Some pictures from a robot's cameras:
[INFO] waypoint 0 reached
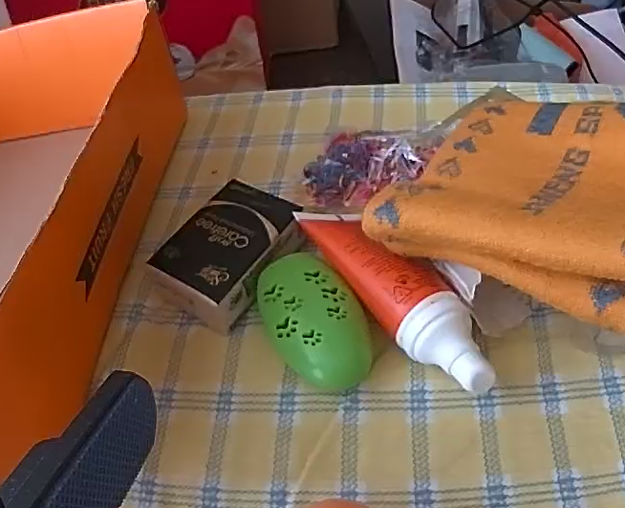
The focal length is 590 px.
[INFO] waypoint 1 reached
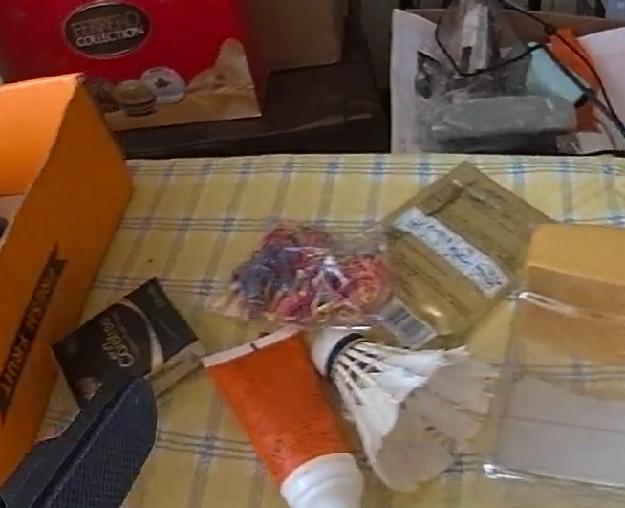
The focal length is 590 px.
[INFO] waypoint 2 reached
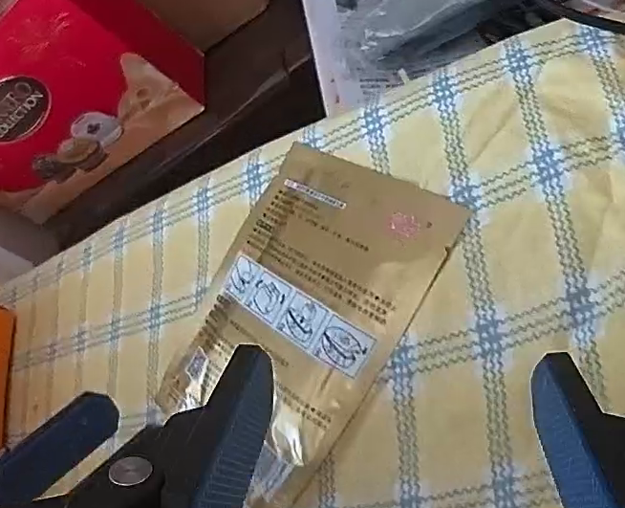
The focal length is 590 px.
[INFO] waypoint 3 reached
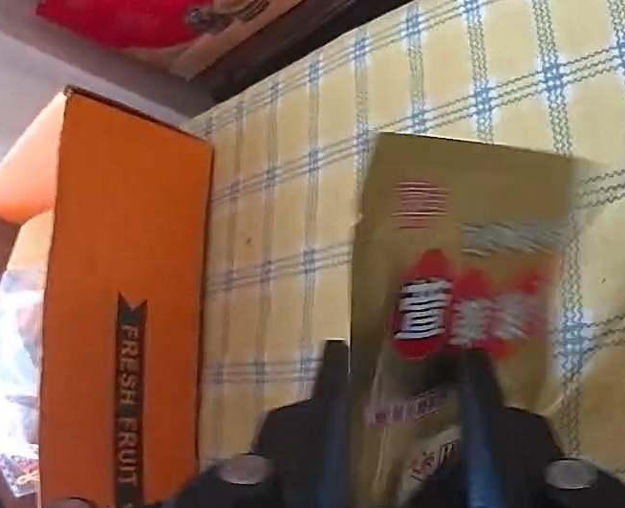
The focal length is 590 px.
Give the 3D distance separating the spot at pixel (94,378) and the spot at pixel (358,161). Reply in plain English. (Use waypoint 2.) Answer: approx 16.5 cm
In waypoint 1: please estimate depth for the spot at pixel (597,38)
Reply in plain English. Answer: The camera is 67.2 cm from the spot at pixel (597,38).
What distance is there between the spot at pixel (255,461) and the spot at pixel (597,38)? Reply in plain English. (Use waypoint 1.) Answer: Around 68.5 cm.
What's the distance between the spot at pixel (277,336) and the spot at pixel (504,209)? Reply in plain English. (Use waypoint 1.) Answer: Roughly 15.1 cm in a straight line.
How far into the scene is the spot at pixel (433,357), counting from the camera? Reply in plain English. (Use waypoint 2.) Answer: 17.5 cm.
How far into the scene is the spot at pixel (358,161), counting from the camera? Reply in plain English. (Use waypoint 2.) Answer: 21.9 cm from the camera.
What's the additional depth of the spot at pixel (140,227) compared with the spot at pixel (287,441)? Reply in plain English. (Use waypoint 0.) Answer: Around 9.1 cm, I think.
